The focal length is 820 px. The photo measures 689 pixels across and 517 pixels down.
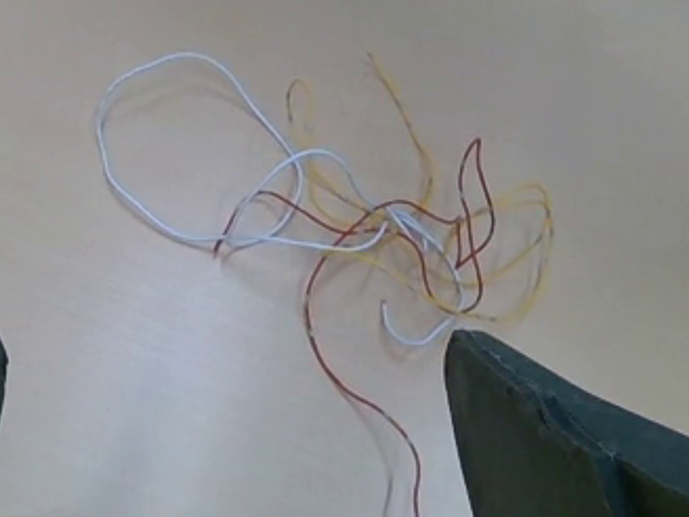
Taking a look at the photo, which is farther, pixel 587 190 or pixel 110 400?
pixel 587 190

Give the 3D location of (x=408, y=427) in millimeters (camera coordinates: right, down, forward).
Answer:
(26, 72, 354)

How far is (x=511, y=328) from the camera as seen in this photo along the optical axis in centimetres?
38.6

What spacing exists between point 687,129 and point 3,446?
0.38 m

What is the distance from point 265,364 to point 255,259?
5.0 cm

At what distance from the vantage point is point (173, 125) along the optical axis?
1.294 ft

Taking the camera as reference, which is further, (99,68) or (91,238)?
(99,68)

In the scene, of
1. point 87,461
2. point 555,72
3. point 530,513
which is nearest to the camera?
point 530,513

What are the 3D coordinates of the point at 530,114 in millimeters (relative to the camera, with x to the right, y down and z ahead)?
(97, -76, 446)

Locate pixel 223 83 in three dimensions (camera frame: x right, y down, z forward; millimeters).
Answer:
(-61, -89, 412)

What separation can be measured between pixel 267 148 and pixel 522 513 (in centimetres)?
30.7

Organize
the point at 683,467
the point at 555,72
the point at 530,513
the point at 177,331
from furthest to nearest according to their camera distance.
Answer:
1. the point at 555,72
2. the point at 177,331
3. the point at 530,513
4. the point at 683,467

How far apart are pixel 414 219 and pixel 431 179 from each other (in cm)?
2.6

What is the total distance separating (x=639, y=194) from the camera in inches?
17.26

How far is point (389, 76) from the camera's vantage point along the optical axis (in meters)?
0.44

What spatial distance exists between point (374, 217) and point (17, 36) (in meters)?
0.20

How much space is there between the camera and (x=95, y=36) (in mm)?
407

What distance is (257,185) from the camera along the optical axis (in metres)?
0.39

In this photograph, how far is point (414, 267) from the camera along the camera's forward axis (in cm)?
38.9

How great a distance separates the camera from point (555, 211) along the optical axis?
0.42 meters

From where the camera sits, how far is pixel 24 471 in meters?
0.31

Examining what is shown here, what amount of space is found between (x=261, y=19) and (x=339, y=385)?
0.665ft

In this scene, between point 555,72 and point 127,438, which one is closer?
point 127,438
